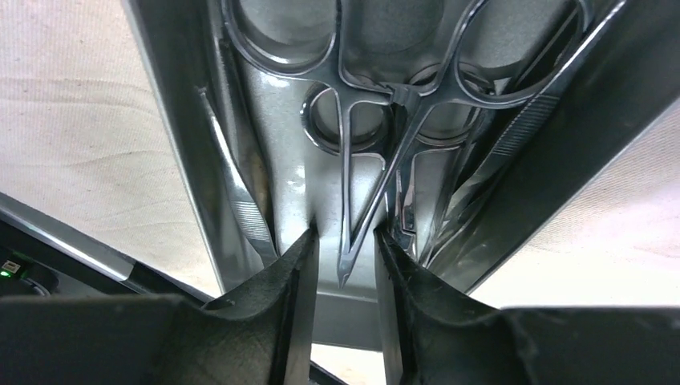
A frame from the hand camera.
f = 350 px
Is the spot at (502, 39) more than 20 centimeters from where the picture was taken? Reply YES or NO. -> NO.
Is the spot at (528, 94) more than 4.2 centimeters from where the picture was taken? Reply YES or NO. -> YES.
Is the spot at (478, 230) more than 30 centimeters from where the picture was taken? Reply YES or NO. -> NO.
